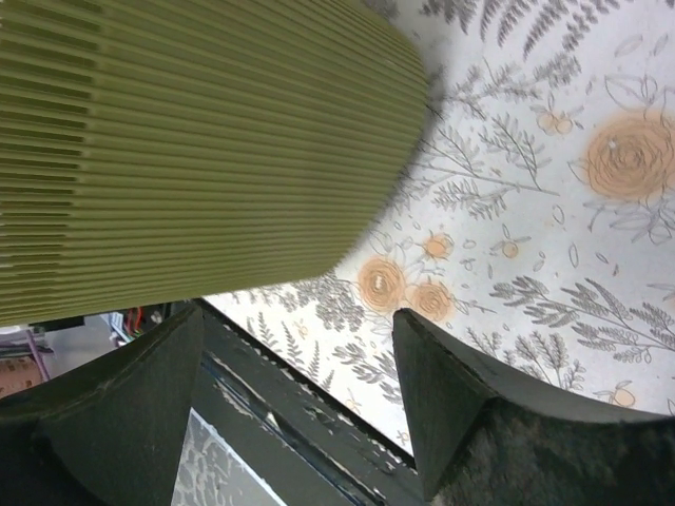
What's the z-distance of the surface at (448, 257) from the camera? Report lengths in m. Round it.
0.31 m
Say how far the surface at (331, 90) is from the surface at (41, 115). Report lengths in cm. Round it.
14 cm
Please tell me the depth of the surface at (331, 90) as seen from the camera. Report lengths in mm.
235 mm
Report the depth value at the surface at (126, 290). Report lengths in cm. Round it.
22 cm
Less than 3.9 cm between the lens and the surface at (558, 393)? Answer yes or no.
no
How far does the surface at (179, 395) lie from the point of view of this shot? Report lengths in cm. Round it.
12 cm
